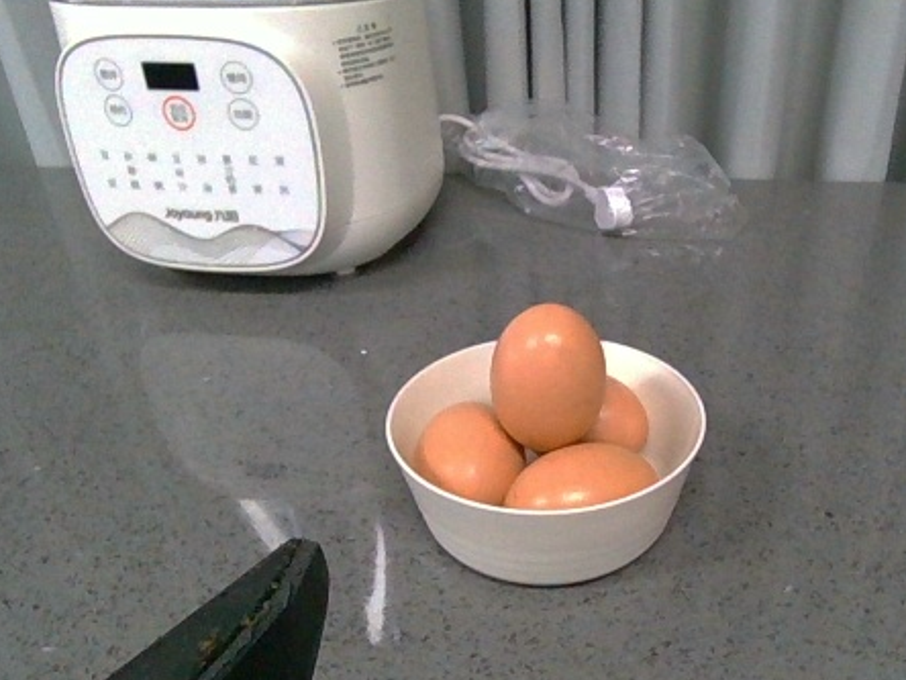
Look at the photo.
(1) am I lined up on the round white bowl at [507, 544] to within 50mm
[A] Yes
[B] No
Solution: B
(2) Sideways distance, fingertips to the white kitchen appliance?
[A] 182mm to the right
[B] 182mm to the left
Solution: B
